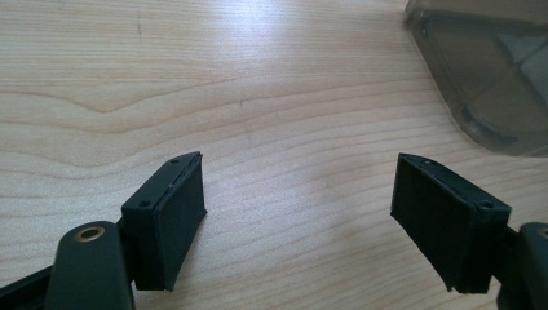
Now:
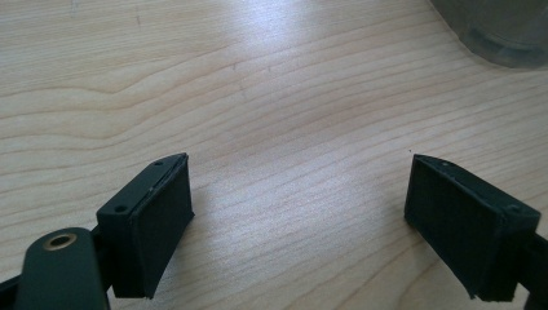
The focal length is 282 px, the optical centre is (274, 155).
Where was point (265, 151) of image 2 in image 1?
[266, 206]
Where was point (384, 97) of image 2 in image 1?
[383, 162]
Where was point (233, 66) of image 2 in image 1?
[239, 103]
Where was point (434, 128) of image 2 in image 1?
hidden
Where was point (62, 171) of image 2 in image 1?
[33, 202]
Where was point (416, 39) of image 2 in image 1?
[415, 106]
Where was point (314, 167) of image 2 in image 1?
[313, 229]
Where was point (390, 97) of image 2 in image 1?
[388, 163]
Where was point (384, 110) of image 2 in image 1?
[382, 176]
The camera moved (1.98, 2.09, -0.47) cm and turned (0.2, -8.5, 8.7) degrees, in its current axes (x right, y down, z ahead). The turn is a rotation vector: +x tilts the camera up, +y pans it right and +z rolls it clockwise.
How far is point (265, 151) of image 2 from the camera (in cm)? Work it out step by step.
In image 1: (266, 206)
Lens distortion: small
Without the rotation = (266, 206) rotated by (-0.2, 8.5, -8.7) degrees = (316, 205)
Disparity in y = 205 − 151 = 54 px
Pixels from centre = 205 − 155 = 50 px
Depth = (focal length × move down − pixels from centre × move ahead) / disparity = (282 × 2.09 − 50 × (-0.47)) / 54 = (589.38 − (-23.5)) / 54 = 612.88 / 54 = 11.3 cm
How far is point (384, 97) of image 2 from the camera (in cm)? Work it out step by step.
In image 1: (383, 162)
Lens distortion: small
Without the rotation = (383, 162) rotated by (-0.2, 8.5, -8.7) degrees = (434, 142)
Disparity in x = 434 − 384 = 50 px
Pixels from centre = 434 − 274 = 160 px
Depth = (focal length × move right − pixels from centre × move ahead) / disparity = (282 × 1.98 − 160 × (-0.47)) / 50 = (558.36 − (-75.2)) / 50 = 633.56 / 50 = 12.7 cm
